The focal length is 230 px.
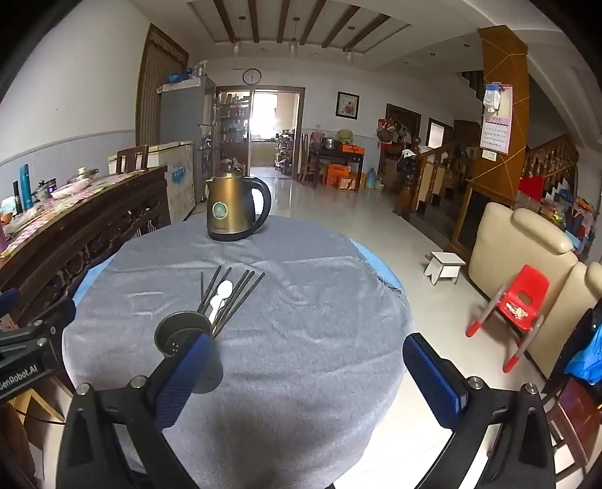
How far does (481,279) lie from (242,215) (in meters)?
1.874

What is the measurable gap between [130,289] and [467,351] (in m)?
1.489

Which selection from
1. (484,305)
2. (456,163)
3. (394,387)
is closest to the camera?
(394,387)

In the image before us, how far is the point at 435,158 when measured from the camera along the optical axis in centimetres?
256.7

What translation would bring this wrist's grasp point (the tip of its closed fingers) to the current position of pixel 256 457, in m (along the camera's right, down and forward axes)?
(-0.055, 0.178, 0.059)

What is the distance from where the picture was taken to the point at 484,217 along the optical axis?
137.0cm

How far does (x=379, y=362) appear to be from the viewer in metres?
0.314

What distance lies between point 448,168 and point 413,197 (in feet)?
2.617

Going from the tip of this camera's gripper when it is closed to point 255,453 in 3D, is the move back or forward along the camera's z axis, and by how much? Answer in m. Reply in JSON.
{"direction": "forward", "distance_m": 0.063}

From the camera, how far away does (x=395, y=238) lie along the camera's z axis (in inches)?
80.75

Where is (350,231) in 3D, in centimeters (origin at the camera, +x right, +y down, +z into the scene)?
(40.6, -30.3, 204.1)

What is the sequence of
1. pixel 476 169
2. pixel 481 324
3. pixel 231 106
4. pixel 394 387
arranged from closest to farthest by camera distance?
pixel 394 387, pixel 481 324, pixel 476 169, pixel 231 106

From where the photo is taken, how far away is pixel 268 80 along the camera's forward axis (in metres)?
3.329

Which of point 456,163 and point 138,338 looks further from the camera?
point 456,163

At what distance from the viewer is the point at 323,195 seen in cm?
282.6

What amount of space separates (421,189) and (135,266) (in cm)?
316.7

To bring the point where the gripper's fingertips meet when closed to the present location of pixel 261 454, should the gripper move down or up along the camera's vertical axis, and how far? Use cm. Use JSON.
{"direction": "down", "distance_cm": 17.6}

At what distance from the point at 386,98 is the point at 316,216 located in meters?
3.782

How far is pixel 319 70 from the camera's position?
3.304 meters

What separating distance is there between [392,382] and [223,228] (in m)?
0.486

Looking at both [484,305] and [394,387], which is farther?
[484,305]

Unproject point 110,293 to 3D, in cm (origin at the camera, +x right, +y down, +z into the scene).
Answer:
(-40.2, 5.9, 35.0)

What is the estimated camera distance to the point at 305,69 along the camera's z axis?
3273 mm

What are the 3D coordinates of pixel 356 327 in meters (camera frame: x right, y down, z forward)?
(0.086, 0.103, 0.371)

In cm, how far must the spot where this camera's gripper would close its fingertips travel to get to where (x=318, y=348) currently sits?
22.0

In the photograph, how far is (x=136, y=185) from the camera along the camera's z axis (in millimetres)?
740
